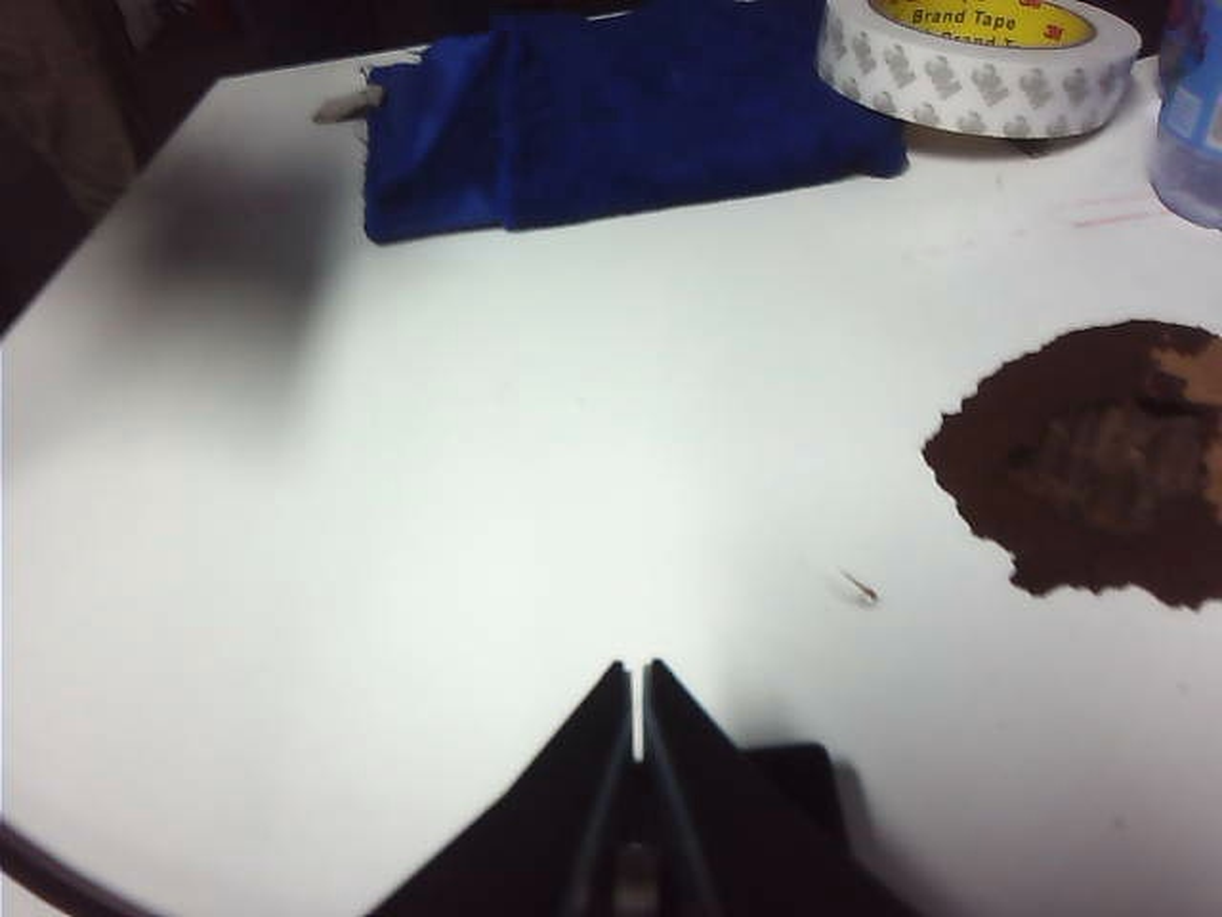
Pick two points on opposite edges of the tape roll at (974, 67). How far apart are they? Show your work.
Actual size ≈ 11.0 cm
Edges: (818, 70), (1131, 70)
Apparent size = 1131 − 818 = 313 px
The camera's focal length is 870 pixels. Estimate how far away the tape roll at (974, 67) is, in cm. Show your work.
Distance from the camera = focal length × actual size ÷ apparent size = 870 × 11.0 ÷ 313 = 30.6 cm
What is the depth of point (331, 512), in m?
0.228
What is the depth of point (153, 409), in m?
0.272
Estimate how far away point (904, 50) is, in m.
0.302
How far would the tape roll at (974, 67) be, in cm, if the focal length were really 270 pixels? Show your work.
Distance from the camera = focal length × actual size ÷ apparent size = 270 × 11.0 ÷ 313 = 9.5 cm
